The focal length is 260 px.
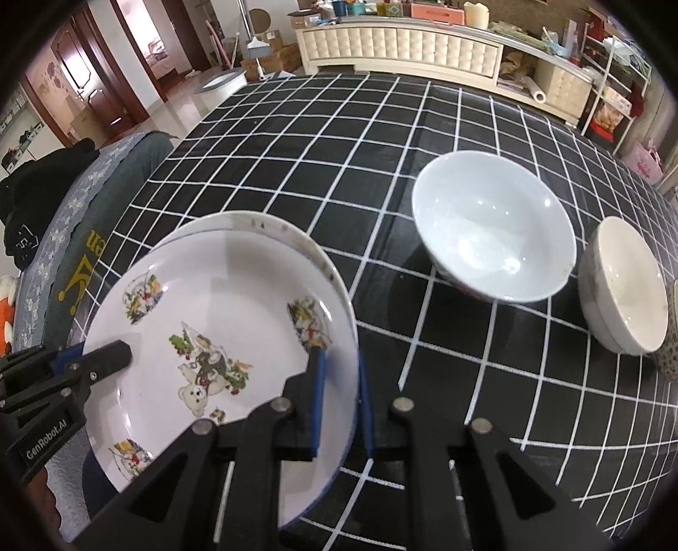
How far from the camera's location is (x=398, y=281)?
0.580 feet

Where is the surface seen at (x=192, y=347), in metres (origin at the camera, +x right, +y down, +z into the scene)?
(-0.094, 0.038, 0.142)

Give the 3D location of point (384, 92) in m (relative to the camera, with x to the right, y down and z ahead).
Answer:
(0.063, -0.280, 0.291)

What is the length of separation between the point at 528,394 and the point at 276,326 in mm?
173

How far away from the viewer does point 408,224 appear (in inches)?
7.65

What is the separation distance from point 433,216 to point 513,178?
7.5 centimetres

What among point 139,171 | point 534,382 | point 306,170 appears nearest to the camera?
point 534,382

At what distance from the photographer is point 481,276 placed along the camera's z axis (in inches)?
6.00

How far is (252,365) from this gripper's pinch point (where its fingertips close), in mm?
53

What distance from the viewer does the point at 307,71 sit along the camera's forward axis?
3.949 ft

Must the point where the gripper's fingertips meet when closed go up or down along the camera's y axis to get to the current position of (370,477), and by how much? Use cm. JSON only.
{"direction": "down", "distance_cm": 8.0}

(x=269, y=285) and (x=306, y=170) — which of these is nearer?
(x=269, y=285)

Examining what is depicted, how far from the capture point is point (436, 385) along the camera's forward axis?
0.146 metres

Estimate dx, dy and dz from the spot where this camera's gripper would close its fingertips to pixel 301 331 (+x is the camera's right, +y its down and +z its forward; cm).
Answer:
(-2.3, -1.2, 1.0)

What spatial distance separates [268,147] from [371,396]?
28.3 cm

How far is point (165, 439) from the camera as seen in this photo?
0.363ft

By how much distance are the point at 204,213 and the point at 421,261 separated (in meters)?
0.212

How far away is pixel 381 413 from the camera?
0.249 feet

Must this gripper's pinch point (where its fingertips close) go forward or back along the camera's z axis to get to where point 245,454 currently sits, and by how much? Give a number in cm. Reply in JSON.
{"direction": "back", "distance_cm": 7.5}

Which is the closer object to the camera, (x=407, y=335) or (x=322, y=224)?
(x=407, y=335)

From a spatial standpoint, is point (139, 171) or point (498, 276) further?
point (139, 171)

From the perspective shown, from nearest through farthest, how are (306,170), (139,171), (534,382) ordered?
(534,382)
(306,170)
(139,171)

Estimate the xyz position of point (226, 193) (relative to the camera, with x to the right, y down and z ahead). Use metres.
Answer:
(-0.118, -0.097, 0.238)

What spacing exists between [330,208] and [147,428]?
0.216m

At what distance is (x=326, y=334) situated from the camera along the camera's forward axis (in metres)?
0.130

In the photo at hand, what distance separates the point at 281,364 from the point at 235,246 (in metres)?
0.076

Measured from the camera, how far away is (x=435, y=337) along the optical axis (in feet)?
0.519
